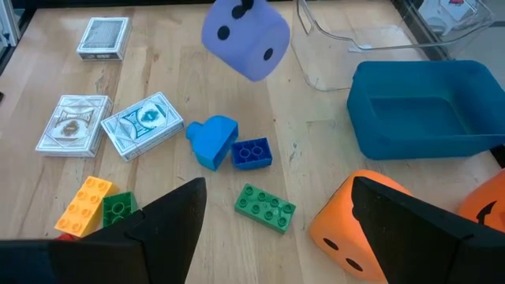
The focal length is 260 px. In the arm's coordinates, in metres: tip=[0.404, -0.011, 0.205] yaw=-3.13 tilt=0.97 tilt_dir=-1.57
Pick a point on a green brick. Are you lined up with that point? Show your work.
Green brick: at (268, 207)
Going straight down, the gripper lands at: (262, 267)
Error right in the picture ≈ 0.008 m
Error up in the picture ≈ 0.060 m
Picture right, in the arm's axes = (cos(yaw), sin(yaw)) = (cos(-3.13), sin(-3.13)) = (-1.000, -0.012)
Picture up, in the arm's axes = (-sin(yaw), cos(yaw)) = (0.012, -1.000)
Move = error right × picture right + error up × picture up = 0.008 × (-1.000, -0.012) + 0.060 × (0.012, -1.000) = (-0.007, -0.060) m
Goal = tip + move = (0.404, -0.011) + (-0.007, -0.060) = (0.397, -0.071) m
Distance to move = √((-0.007)² + (-0.060)²) = 0.060 m
Lined up (within 0.02 m)? 0.060 ≥ 0.02, so no
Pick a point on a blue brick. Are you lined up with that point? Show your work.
Blue brick: at (252, 151)
Going straight down, the gripper lands at: (262, 267)
Error right in the picture ≈ -0.011 m
Error up in the picture ≈ 0.128 m
Picture right, in the arm's axes = (cos(yaw), sin(yaw)) = (cos(-3.13), sin(-3.13)) = (-1.000, -0.012)
Picture up, in the arm's axes = (-sin(yaw), cos(yaw)) = (0.012, -1.000)
Move = error right × picture right + error up × picture up = -0.011 × (-1.000, -0.012) + 0.128 × (0.012, -1.000) = (0.013, -0.128) m
Goal = tip + move = (0.404, -0.011) + (0.013, -0.128) = (0.417, -0.139) m
Distance to move = √(0.013² + (-0.128)²) = 0.129 m
Lined up (within 0.02 m)? 0.129 ≥ 0.02, so no
